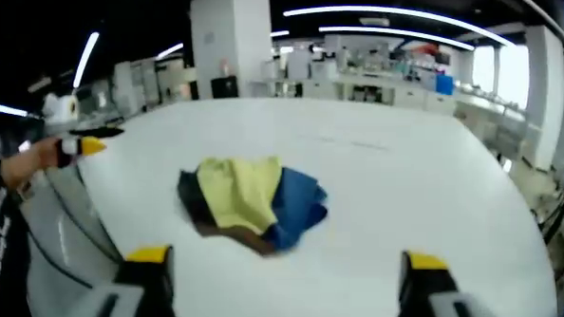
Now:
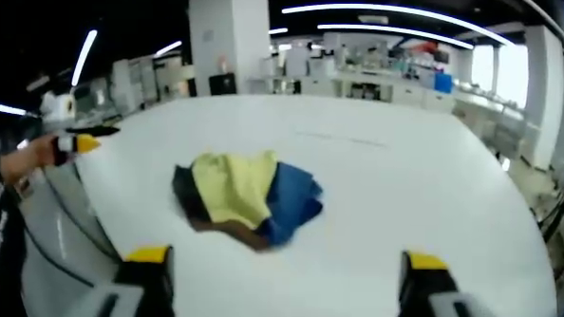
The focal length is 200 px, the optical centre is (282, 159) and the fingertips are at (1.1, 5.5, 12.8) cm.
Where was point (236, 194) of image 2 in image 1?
[242, 198]
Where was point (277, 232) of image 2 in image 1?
[283, 237]
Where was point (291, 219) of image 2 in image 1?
[296, 224]
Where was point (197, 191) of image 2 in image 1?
[203, 196]
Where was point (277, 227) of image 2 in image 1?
[283, 232]
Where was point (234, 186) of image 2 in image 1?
[239, 191]
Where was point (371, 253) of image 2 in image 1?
[374, 256]
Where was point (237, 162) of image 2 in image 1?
[242, 167]
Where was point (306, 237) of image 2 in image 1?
[311, 242]
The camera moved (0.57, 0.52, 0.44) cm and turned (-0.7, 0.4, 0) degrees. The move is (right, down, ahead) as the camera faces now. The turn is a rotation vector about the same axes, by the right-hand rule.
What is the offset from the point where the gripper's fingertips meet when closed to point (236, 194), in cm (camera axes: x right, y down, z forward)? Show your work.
Match in image 1: (242, 198)
Lens distortion: small
With the camera's turn undone = (242, 198) rotated by (0.7, -0.4, 0) degrees = (241, 196)
Shift in x = 241 - 236 = 5 px, too small to triangulate
Depth by eye ≈ 31.8 cm
Right of the camera ≈ -7.5 cm
Down from the camera ≈ 5.7 cm
Offset = (right, down, depth) - fingertips = (-7.5, 5.7, 31.8) - (1.1, 5.5, 12.8) = (-8.6, 0.2, 19.0) cm
Between the fingers? no
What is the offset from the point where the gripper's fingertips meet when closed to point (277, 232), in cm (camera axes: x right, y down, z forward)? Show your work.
Match in image 1: (283, 237)
Lens distortion: small
With the camera's turn undone = (283, 237) rotated by (0.7, -0.4, 0) degrees = (282, 234)
Shift in x = 282 - 277 = 5 px, too small to triangulate
Depth by eye ≈ 26.4 cm
Right of the camera ≈ -0.7 cm
Down from the camera ≈ 10.1 cm
Offset = (right, down, depth) - fingertips = (-0.7, 10.1, 26.4) - (1.1, 5.5, 12.8) = (-1.8, 4.6, 13.6) cm
Between the fingers? no
